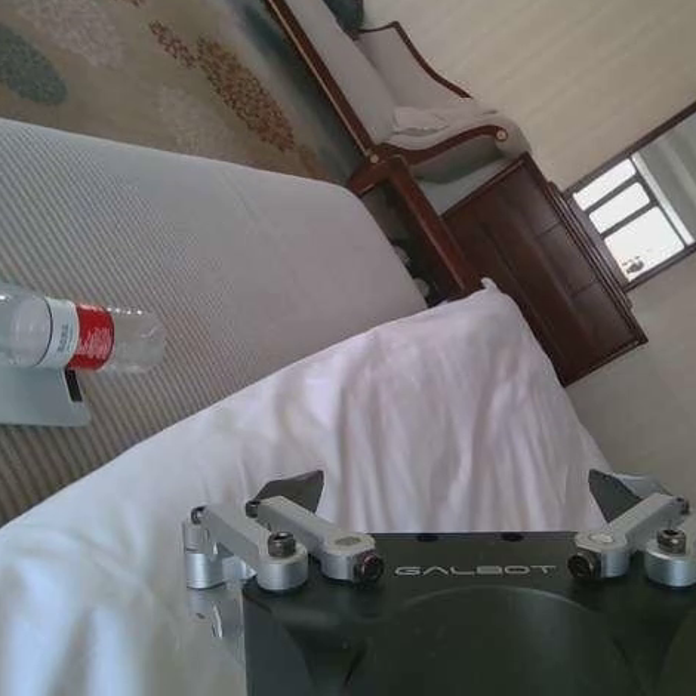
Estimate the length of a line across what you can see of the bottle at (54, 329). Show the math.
Physical size ≈ 5.8 cm
Edge pixels: (48, 367), (59, 300)
Apparent size = √((59 - 48)² + (367 - 300)²) = 68 px
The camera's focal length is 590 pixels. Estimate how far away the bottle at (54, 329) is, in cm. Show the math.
Depth = focal length × physical size / apparent size = 590 × 5.8 / 68 = 50.3 cm
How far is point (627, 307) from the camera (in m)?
3.039
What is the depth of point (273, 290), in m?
0.947
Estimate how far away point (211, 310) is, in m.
0.784
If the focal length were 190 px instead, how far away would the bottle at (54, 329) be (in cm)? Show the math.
Depth = focal length × physical size / apparent size = 190 × 5.8 / 68 = 16.2 cm
